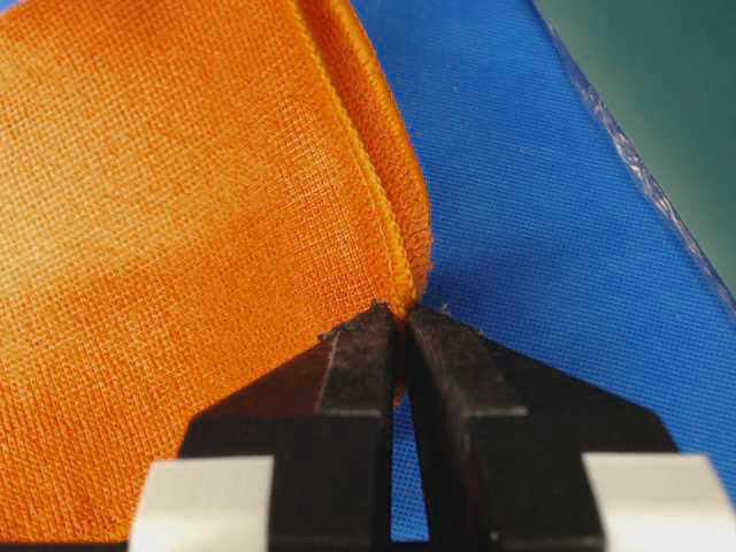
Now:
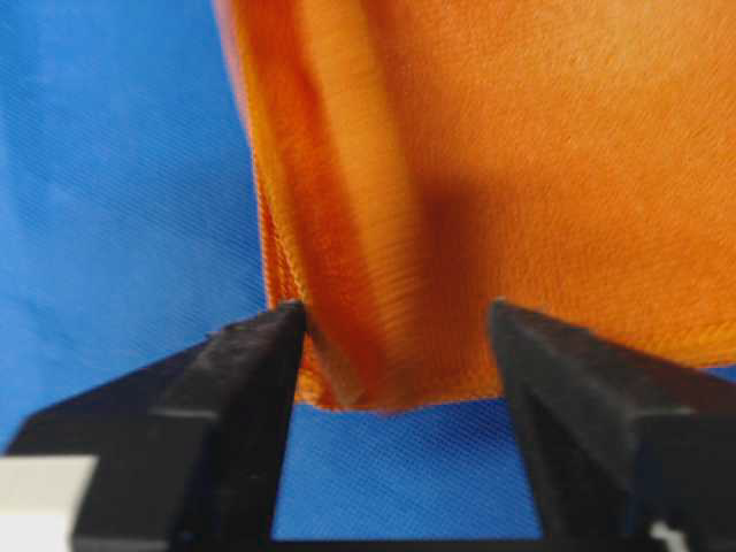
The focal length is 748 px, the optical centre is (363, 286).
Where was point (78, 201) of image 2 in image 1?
out of view
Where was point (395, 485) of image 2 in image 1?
out of view
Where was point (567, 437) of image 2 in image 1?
on the gripper
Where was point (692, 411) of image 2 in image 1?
on the gripper
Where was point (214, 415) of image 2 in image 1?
on the gripper
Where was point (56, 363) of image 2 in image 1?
out of view
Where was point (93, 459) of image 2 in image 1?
on the gripper
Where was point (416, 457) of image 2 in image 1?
out of view
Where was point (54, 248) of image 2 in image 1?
out of view
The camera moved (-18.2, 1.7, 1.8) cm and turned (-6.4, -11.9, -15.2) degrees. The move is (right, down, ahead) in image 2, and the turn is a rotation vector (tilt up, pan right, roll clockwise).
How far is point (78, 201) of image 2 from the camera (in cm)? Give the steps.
Match in image 1: out of view, so can't triangulate
Depth by eye ~ 22.6 cm
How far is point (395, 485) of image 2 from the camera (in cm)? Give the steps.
Match in image 1: out of view, so can't triangulate
Depth by eye ~ 20.3 cm
